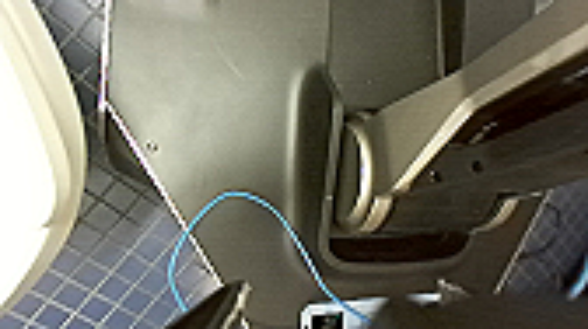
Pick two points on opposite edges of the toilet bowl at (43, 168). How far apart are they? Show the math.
Actual size ≈ 15.9 cm
Endpoints: (43, 26), (43, 271)
Size in the image = 271 - 26 = 245 px
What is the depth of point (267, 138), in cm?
33.8
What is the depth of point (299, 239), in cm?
35.0
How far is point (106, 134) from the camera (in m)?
0.30
